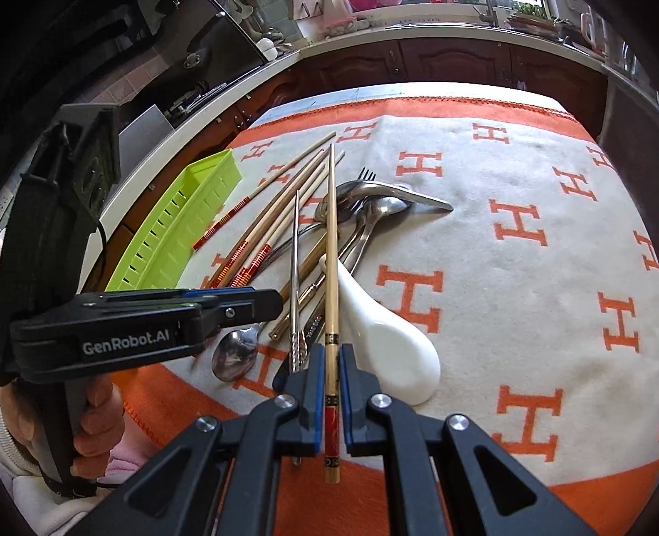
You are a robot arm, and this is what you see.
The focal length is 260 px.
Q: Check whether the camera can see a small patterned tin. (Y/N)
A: N.
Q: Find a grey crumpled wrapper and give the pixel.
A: I can't answer that: there isn't a grey crumpled wrapper in the photo.
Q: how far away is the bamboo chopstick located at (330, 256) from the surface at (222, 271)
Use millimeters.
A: The distance of the surface at (222, 271) from the bamboo chopstick located at (330, 256) is about 131 mm.
